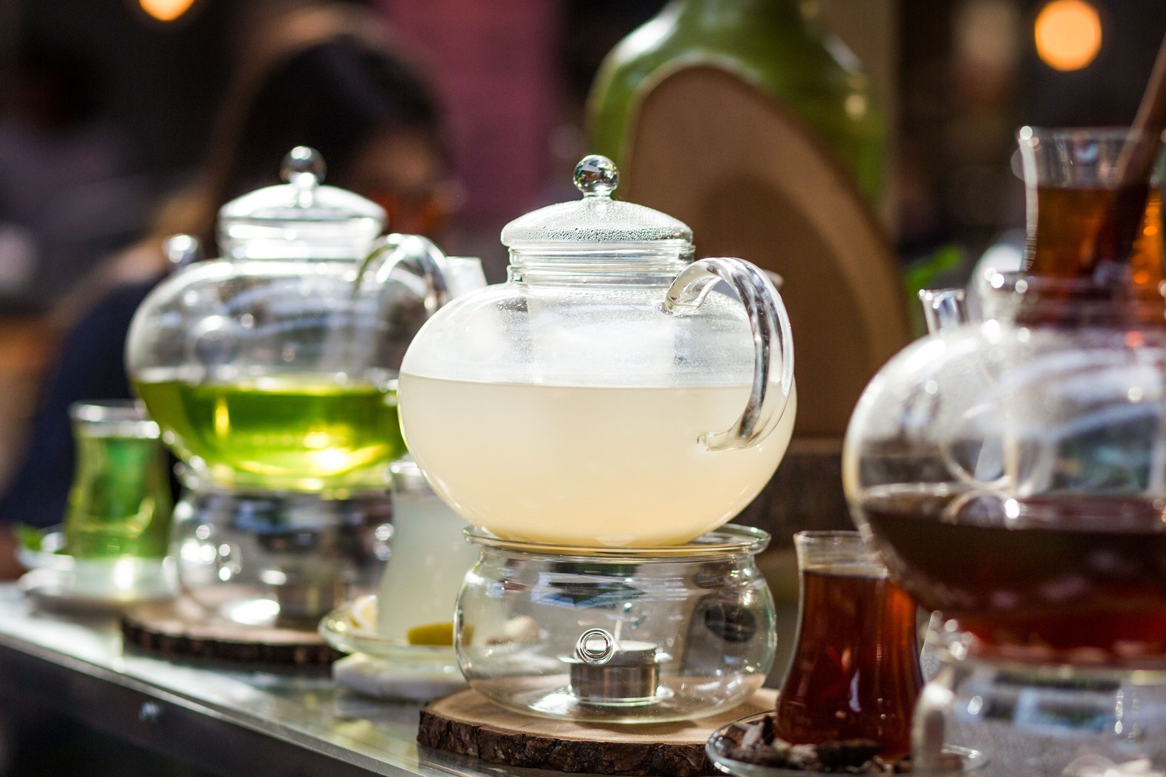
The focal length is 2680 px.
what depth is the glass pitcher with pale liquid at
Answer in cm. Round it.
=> 97 centimeters
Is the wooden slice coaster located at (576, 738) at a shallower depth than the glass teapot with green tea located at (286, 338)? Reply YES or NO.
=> YES
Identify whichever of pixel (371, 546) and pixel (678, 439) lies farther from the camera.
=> Pixel (371, 546)
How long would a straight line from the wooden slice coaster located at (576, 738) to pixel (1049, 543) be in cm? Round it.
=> 25 centimeters
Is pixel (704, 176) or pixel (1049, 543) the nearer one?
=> Pixel (1049, 543)
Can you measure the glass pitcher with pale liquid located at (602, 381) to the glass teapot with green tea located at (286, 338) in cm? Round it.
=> 32 centimeters
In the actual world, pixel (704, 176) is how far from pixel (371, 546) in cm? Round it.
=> 25 centimeters
